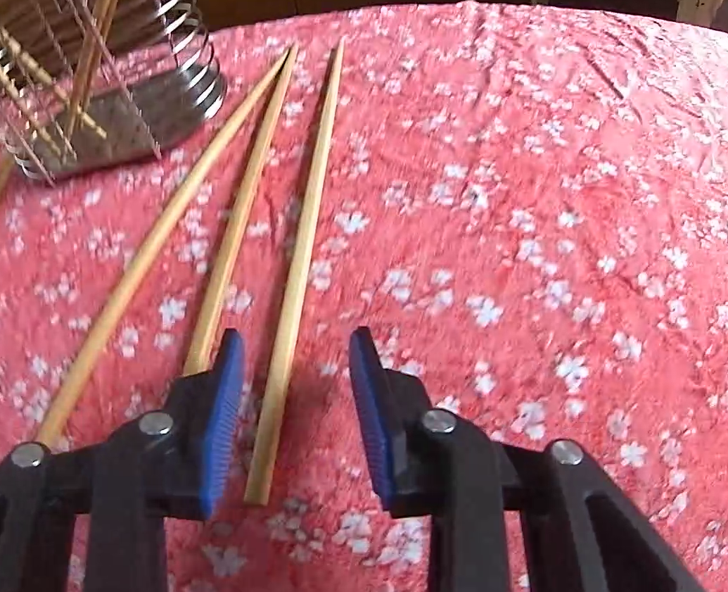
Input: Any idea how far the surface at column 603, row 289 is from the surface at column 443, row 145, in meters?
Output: About 0.099 meters.
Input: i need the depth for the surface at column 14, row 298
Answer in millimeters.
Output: About 159 millimeters.
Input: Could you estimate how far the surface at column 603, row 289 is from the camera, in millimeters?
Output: About 145 millimeters.
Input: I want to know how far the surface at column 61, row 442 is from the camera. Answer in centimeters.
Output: About 12.4 centimeters.
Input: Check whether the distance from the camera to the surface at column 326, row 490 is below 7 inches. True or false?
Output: True.
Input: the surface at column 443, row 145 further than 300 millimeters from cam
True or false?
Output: False.
